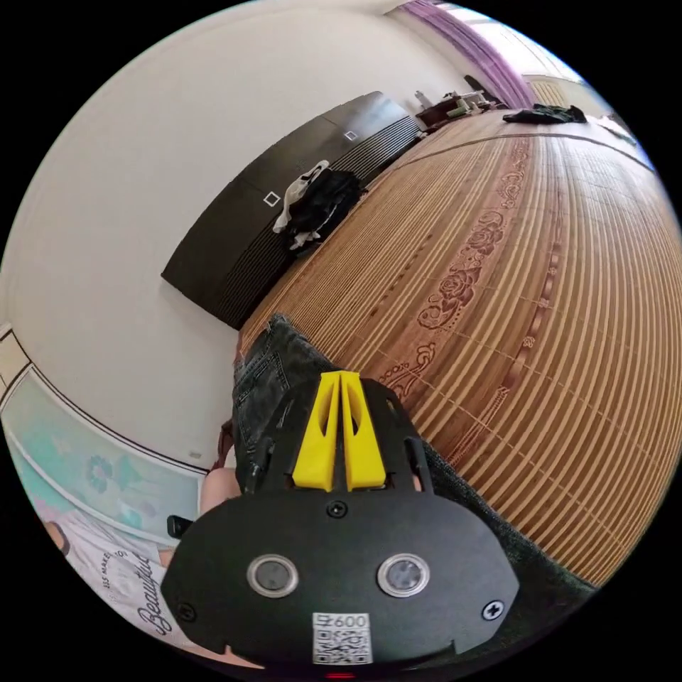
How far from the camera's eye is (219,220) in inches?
38.14

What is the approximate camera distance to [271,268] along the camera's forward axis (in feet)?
3.881

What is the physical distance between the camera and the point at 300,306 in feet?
2.113

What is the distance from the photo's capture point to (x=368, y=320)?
385 millimetres

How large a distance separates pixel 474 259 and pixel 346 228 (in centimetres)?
60.5

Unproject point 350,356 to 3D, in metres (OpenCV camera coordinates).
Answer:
(0.015, 0.009, 0.373)

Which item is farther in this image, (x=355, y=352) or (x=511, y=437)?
(x=355, y=352)

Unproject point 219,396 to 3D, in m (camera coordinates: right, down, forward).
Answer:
(-1.062, 0.385, 1.540)

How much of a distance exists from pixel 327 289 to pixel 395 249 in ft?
0.737

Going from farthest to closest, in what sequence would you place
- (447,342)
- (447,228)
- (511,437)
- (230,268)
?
1. (230,268)
2. (447,228)
3. (447,342)
4. (511,437)

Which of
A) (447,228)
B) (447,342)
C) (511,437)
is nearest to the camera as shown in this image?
(511,437)

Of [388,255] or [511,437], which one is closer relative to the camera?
[511,437]

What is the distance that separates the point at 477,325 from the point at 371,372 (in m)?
0.172

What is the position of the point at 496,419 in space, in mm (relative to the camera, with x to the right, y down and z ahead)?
(160, 70, 167)

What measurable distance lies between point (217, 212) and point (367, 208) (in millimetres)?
970

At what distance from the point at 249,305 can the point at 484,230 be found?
1290 millimetres

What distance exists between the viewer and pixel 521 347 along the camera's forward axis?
17.5cm

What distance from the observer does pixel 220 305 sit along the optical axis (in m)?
1.161

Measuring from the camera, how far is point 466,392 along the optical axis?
0.668ft

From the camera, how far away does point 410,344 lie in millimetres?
290

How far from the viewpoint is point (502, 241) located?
23.7 centimetres

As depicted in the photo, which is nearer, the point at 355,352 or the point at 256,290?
the point at 355,352

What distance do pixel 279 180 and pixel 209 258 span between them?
0.676m
